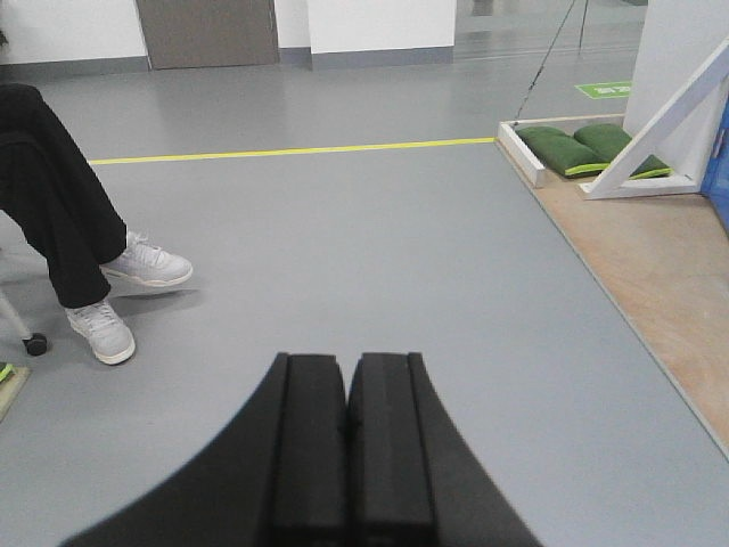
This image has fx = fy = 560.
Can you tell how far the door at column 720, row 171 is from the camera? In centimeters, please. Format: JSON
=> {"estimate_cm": 183.2}
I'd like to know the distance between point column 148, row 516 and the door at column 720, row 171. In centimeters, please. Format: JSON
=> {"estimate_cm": 215.6}
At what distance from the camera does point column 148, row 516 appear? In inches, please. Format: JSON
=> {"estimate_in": 3.2}
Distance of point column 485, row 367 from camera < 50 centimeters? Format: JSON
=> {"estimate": false}
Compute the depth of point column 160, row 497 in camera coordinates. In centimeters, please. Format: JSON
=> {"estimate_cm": 8.5}
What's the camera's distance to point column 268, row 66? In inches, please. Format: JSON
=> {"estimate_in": 152.1}
